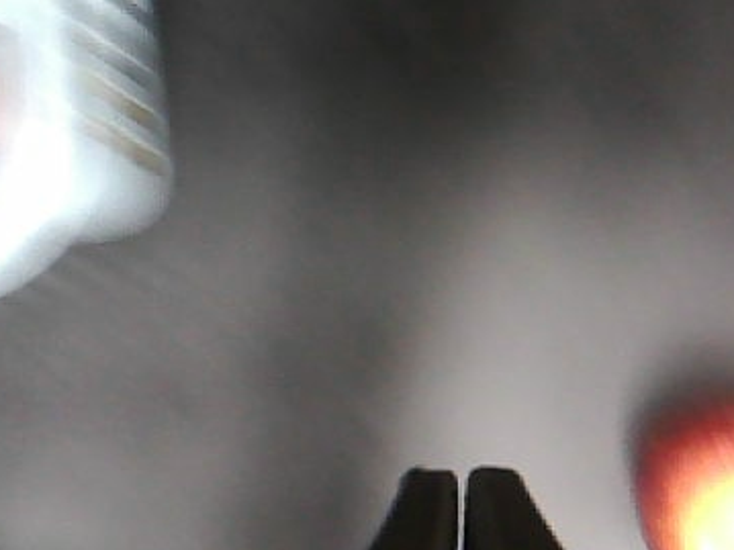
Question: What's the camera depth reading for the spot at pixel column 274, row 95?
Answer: 42.5 centimetres

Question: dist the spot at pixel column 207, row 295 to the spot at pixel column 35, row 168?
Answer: 15.4 centimetres

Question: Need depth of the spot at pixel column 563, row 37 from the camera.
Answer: 40.9 centimetres

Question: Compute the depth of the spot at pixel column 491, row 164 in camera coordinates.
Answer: 41.3 centimetres

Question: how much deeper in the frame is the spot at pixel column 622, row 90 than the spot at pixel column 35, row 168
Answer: 12.2 centimetres

